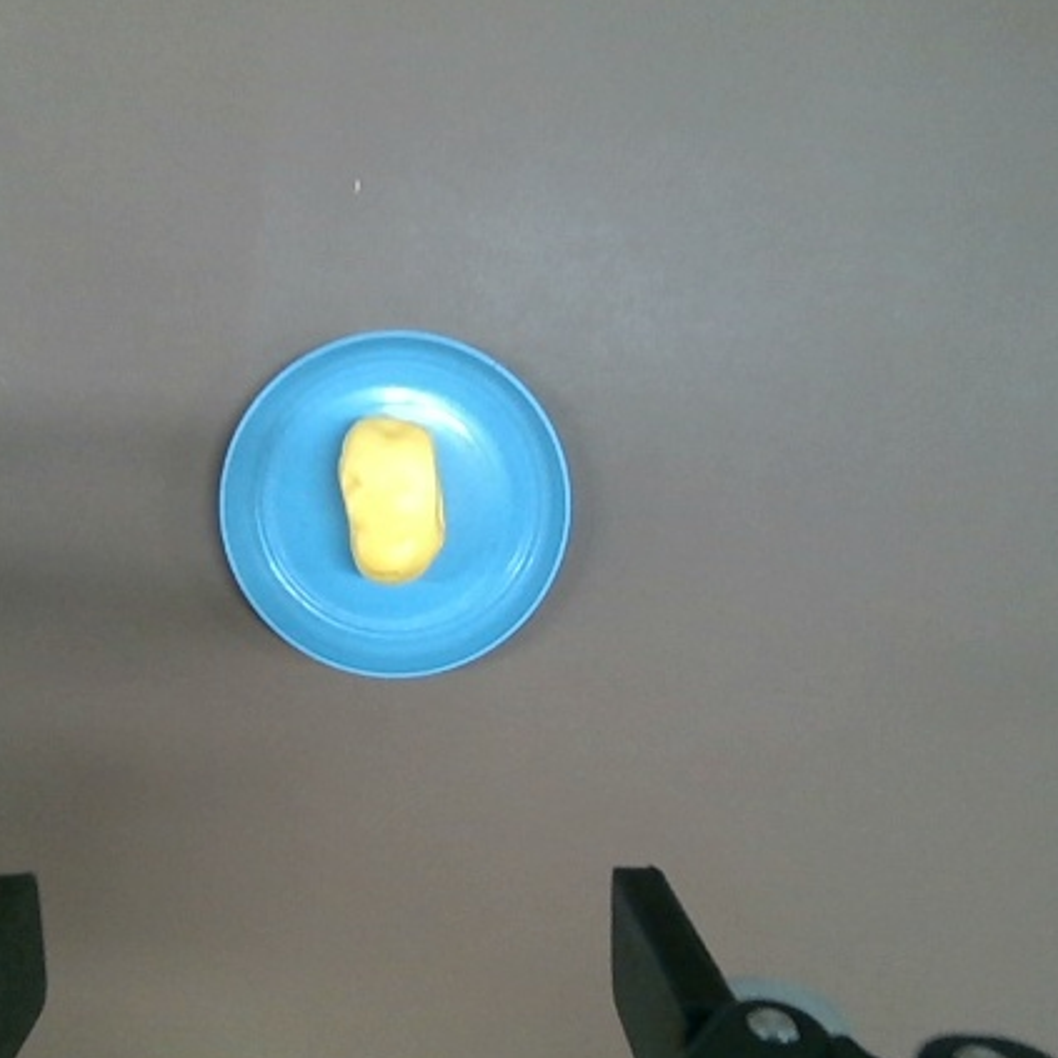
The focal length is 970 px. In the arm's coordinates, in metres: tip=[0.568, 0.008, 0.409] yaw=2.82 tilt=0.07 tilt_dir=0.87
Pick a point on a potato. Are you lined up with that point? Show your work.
Potato: at (391, 498)
Where the gripper would land: (380, 527)
Error right in the image ≈ 0.006 m
Error up in the image ≈ 0.016 m
Image right, in the arm's axes = (cos(yaw), sin(yaw)) = (cos(2.82), sin(2.82)) = (-0.949, 0.316)
Image up, in the arm's axes = (-sin(yaw), cos(yaw)) = (-0.316, -0.949)
Move = error right * image right + error up * image up = 0.006 * (-0.949, 0.316) + 0.016 * (-0.316, -0.949) = (-0.011, -0.013) m
Target = tip + move = (0.568, 0.008) + (-0.011, -0.013) = (0.557, -0.005) m
Distance to move = sqrt((-0.011)^2 + (-0.013)^2) = 0.017 m
Lined up (within 0.02 m)? 0.017 < 0.02, so yes
